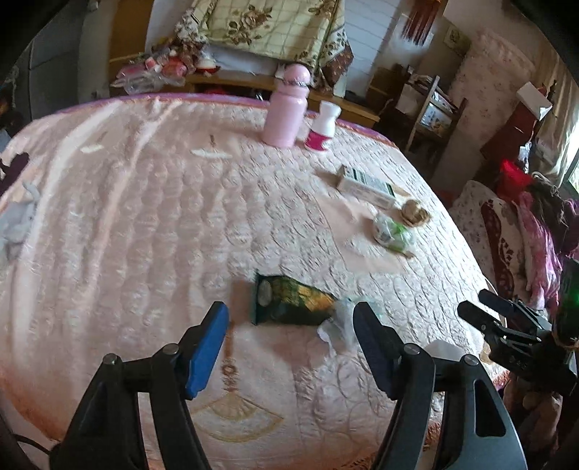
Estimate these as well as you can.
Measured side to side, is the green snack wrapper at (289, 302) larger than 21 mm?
Yes
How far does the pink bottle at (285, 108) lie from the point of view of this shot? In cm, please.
33.8 cm
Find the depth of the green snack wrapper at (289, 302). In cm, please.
18.2 cm
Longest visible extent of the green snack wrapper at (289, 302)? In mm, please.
72 mm
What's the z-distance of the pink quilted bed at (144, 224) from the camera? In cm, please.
21.5 cm
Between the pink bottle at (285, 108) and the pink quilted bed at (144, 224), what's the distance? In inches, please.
11.8 in
